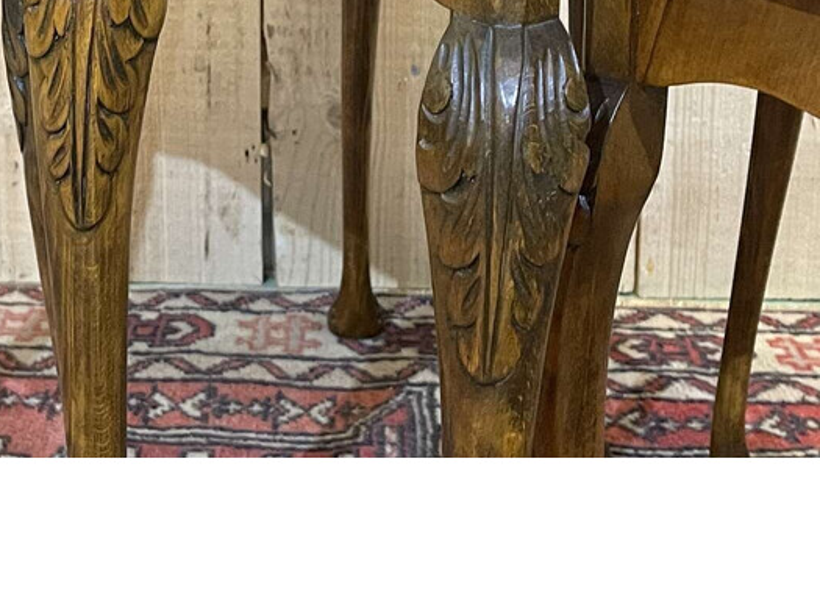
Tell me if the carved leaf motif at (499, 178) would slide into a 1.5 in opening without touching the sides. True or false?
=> False
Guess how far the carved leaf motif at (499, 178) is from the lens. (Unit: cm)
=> 100.7 cm
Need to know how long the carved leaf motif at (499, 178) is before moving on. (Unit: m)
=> 0.140 m
